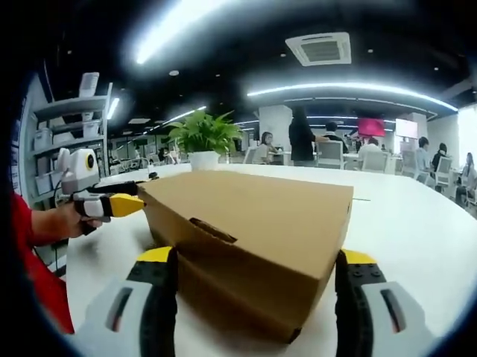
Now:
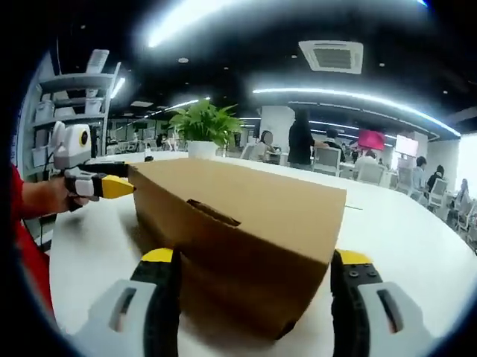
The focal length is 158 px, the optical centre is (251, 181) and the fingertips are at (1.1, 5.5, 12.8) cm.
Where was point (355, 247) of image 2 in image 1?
[360, 243]
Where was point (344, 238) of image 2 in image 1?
[351, 233]
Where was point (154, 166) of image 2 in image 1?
[159, 184]
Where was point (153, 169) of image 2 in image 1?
[159, 187]
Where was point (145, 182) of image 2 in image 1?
[153, 201]
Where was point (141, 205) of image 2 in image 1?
[153, 223]
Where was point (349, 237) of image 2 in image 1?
[356, 230]
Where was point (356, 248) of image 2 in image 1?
[360, 247]
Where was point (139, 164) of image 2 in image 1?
[145, 184]
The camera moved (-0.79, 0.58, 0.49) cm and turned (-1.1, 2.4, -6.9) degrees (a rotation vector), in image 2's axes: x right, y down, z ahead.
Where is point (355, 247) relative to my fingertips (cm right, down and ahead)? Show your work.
Same point in image 1: (360, 243)
Lens distortion: too large to triangulate
Estimated depth ≈ 19.8 cm
Right of the camera ≈ 16.9 cm
Down from the camera ≈ 10.7 cm
From the fingertips = (right, down, depth) - fingertips = (16.9, 10.7, 19.8) - (1.1, 5.5, 12.8) = (15.8, 5.2, 7.0) cm
Between the fingers? no
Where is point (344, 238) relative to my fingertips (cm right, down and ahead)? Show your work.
Same point in image 1: (351, 233)
Lens distortion: too large to triangulate
Estimated depth ≈ 22.8 cm
Right of the camera ≈ 16.4 cm
Down from the camera ≈ 10.0 cm
From the fingertips = (right, down, depth) - fingertips = (16.4, 10.0, 22.8) - (1.1, 5.5, 12.8) = (15.3, 4.5, 10.0) cm
Between the fingers? no
